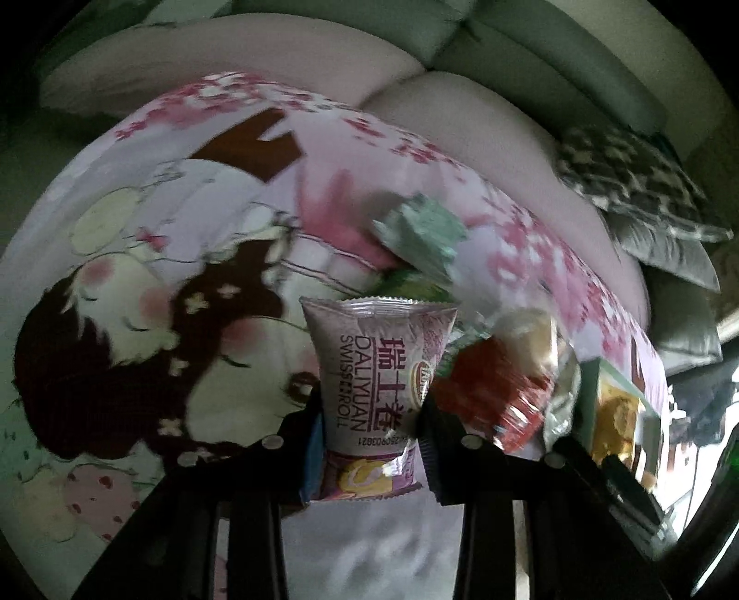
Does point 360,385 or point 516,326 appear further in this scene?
point 516,326

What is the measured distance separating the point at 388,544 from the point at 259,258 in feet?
0.664

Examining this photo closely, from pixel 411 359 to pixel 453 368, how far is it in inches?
3.18

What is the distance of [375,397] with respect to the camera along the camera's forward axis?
97 millimetres

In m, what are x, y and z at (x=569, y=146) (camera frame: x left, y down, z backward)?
(-0.418, -0.356, -0.395)

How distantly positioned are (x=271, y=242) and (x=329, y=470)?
0.144m

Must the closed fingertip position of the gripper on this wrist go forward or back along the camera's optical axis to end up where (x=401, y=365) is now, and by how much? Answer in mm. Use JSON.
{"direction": "back", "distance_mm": 31}

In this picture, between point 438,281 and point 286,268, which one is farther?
point 438,281

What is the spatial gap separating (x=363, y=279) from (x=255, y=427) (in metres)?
0.118

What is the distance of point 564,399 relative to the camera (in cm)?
17.8

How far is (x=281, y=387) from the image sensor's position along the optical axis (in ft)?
0.504

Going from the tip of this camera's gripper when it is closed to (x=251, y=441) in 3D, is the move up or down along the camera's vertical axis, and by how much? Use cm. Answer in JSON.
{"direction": "down", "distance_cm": 3.4}

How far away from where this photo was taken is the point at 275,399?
0.151m

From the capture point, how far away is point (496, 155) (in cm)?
34.6

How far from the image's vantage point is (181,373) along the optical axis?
0.136 meters

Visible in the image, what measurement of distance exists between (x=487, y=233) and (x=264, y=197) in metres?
0.207

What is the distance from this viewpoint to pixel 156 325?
137mm

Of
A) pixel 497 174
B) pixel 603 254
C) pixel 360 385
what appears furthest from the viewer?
pixel 603 254

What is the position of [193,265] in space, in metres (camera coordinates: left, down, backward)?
(0.111, -0.033, -0.154)

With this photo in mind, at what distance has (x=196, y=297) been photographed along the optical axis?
0.496ft

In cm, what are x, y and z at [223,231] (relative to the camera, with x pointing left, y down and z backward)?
(9.7, -5.8, -16.6)

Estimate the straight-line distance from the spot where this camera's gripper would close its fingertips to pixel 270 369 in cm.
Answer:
6.2

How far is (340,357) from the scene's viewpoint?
0.314 ft

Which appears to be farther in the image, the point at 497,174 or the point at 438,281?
the point at 497,174

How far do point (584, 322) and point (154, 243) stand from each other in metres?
0.424

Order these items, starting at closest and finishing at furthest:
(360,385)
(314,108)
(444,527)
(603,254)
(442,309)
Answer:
(360,385), (442,309), (444,527), (314,108), (603,254)

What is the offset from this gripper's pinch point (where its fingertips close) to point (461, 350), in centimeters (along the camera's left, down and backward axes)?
(-5.9, -1.4, -4.3)
